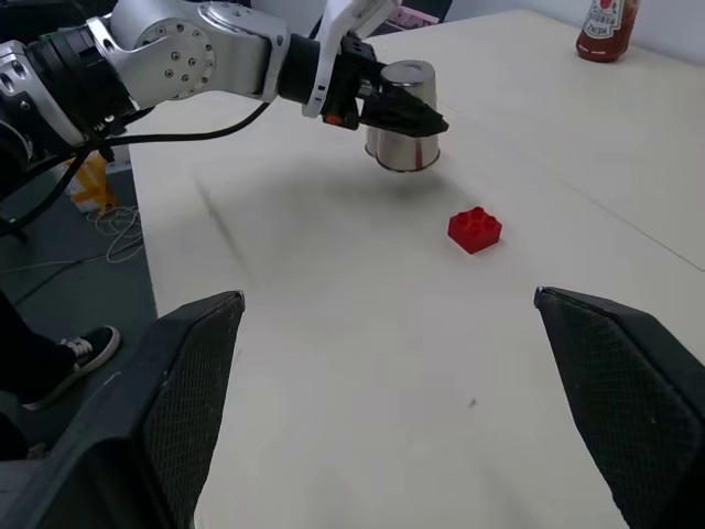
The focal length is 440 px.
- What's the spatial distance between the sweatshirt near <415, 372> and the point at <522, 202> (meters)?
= not found
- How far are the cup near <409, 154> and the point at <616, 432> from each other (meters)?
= 0.361
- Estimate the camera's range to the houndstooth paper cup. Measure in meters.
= not visible
